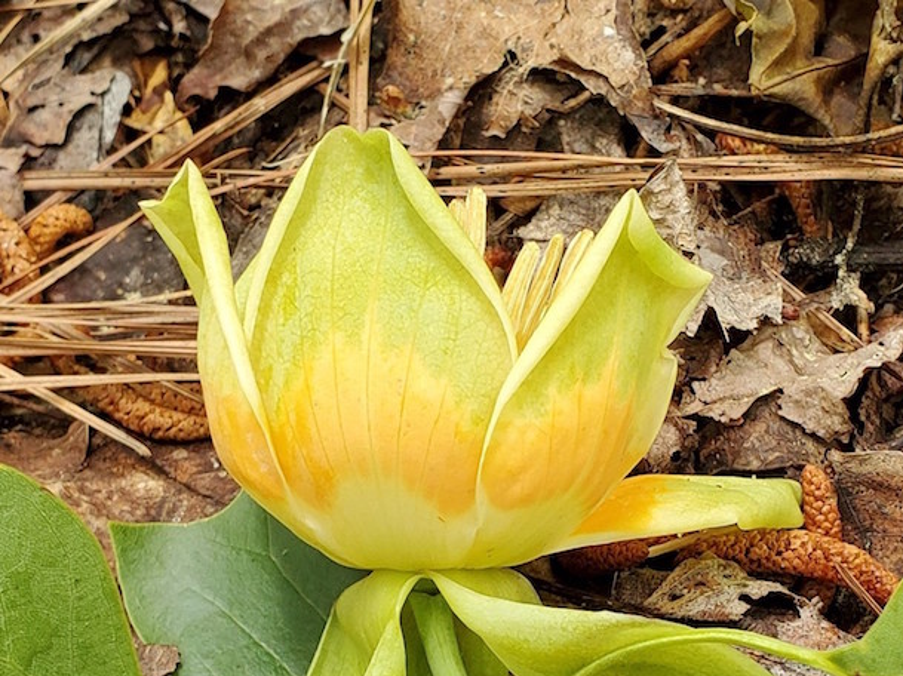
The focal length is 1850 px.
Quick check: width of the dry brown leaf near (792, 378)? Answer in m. About 0.013 m.
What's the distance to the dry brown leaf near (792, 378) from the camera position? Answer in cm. It's roughly 23.5 cm from the lens.
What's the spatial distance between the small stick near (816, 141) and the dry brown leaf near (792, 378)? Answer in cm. Looks like 3.6 cm.
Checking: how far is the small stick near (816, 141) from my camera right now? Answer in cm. The camera is 25.1 cm from the small stick near (816, 141).
